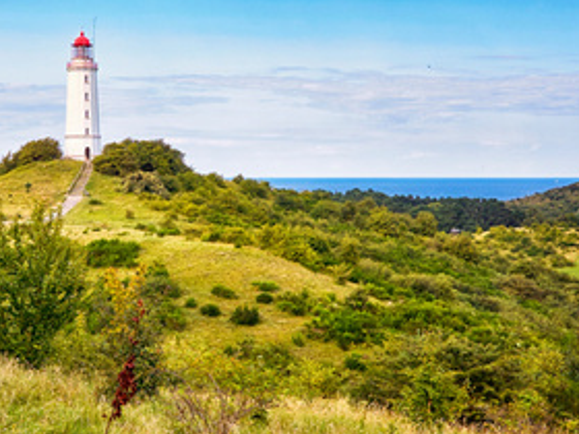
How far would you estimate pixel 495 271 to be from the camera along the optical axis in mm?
62752

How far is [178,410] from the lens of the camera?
777 centimetres

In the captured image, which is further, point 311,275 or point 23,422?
point 311,275

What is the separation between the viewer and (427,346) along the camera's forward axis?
18.6 m

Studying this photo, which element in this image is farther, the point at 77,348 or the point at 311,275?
the point at 311,275

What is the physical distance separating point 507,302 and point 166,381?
36461 mm

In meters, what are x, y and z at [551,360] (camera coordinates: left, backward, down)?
(-6.16, -19.60, 3.51)

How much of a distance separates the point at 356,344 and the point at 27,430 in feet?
78.8

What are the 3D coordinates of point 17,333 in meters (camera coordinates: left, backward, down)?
(5.18, -13.72, 2.24)

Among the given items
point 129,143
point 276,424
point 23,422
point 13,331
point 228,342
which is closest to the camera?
point 23,422

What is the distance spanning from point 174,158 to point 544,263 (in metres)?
34.5

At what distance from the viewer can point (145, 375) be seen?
36.2ft

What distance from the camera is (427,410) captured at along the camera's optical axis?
1606cm

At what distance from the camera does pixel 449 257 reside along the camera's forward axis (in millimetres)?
63727

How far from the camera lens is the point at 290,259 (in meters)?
44.8

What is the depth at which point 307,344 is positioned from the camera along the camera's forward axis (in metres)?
29.5

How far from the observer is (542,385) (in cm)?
1753

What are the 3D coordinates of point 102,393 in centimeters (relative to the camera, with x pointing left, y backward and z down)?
(236, -923, 224)

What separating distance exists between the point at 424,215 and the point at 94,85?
120 feet

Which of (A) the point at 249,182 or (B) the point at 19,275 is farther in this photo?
(A) the point at 249,182

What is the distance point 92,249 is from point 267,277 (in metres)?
9.08

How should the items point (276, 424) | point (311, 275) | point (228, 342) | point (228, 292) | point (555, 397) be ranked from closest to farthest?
1. point (276, 424)
2. point (555, 397)
3. point (228, 342)
4. point (228, 292)
5. point (311, 275)

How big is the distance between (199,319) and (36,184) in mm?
34604
